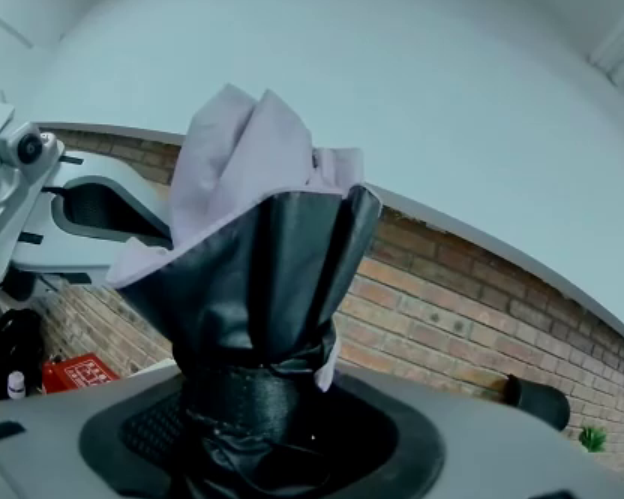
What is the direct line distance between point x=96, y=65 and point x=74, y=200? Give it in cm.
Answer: roughly 146.2 centimeters
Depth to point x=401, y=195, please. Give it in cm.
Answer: Somewhere near 52.6 centimeters.
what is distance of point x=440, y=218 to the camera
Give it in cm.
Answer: It's 55.0 centimeters away.
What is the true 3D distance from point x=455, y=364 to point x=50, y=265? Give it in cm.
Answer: approx 84.8 centimeters
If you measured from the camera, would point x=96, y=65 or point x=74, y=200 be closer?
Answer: Going with point x=74, y=200.
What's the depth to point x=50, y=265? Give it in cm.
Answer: Point x=50, y=265 sits about 6.8 centimeters away.
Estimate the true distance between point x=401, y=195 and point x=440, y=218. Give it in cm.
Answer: Roughly 12.3 centimeters.
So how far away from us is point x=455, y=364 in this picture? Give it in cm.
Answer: It's about 60.7 centimeters away.
